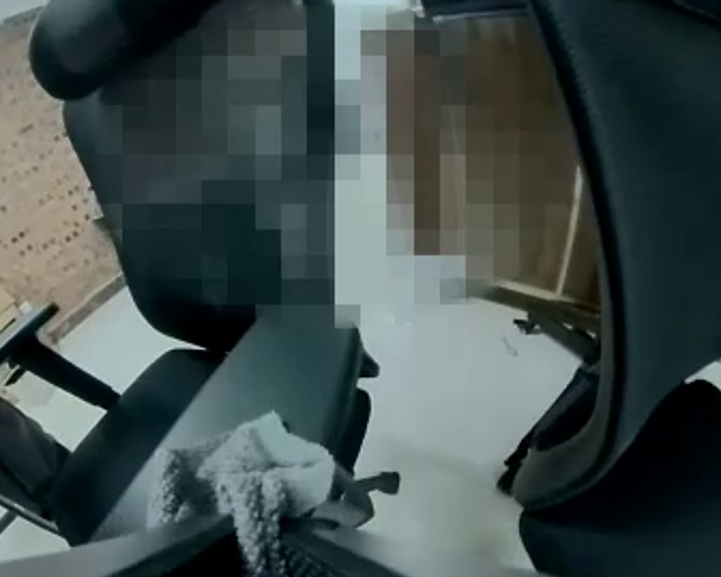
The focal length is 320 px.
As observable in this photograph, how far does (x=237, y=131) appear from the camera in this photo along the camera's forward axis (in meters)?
0.367

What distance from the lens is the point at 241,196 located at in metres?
0.404

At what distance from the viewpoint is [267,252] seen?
435 millimetres

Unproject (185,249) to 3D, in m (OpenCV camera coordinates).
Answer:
(-0.269, -0.071, 0.464)

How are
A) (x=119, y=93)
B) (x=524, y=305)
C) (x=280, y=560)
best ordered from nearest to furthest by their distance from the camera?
1. (x=280, y=560)
2. (x=119, y=93)
3. (x=524, y=305)

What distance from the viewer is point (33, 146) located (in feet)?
5.422

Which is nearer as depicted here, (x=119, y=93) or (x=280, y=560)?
(x=280, y=560)

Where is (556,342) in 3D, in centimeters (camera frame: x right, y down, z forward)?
(72.0, 16.5, 115.8)

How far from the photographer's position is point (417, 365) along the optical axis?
3.747ft

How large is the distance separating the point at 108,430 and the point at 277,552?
588mm

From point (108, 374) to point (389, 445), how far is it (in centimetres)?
168.0

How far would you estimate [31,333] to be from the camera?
363mm

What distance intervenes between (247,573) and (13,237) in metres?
2.947

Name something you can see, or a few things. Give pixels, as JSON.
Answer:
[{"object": "grey knitted cloth", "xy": [254, 487]}]

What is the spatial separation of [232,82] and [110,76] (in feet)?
0.671

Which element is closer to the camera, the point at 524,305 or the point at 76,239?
the point at 524,305

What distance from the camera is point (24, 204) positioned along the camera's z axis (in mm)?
1628

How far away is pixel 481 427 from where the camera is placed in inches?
36.24
